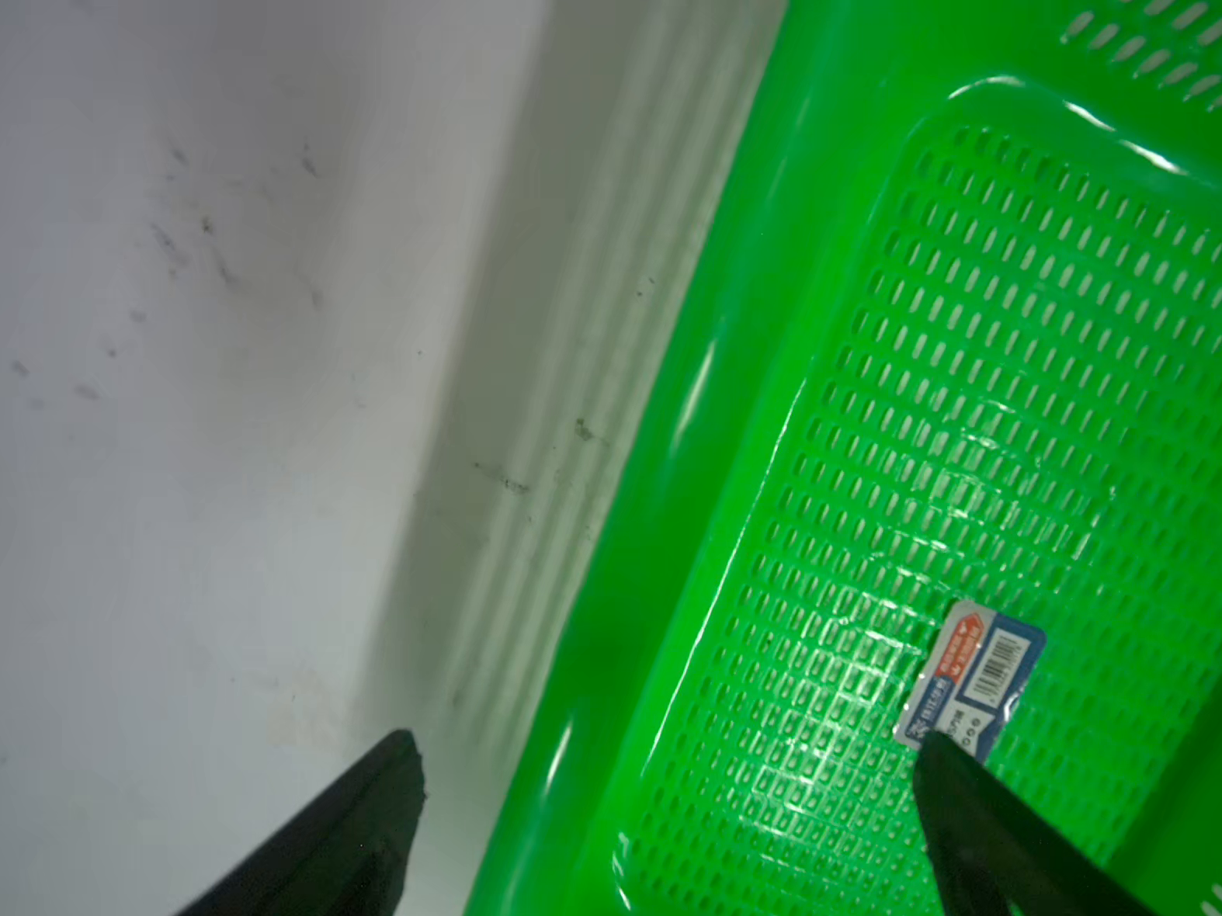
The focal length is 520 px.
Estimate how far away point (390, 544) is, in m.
0.190
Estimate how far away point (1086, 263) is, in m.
0.164
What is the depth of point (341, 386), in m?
0.181
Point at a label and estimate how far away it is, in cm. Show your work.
Position in the image: (987, 648)
Edges: (925, 666), (1016, 707)
Span in pixels = sqrt((1016 - 925)^2 + (707 - 666)^2) = 100 px
Real span ≈ 3.7 cm
Depth = focal length * real span / span in pixels = 520 * 3.7 / 100 = 19.2 cm
